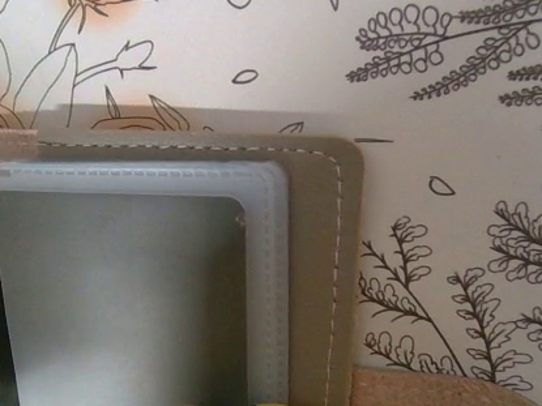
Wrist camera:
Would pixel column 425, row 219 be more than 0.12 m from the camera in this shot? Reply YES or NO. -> NO.
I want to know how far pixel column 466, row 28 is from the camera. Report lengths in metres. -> 0.078 m.
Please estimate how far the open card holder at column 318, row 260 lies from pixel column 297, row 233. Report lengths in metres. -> 0.006 m.
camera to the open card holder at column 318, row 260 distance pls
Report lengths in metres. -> 0.083 m.
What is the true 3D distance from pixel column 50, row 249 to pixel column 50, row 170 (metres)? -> 0.014 m.
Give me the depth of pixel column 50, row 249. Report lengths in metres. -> 0.087 m.
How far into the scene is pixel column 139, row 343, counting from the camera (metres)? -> 0.089 m.
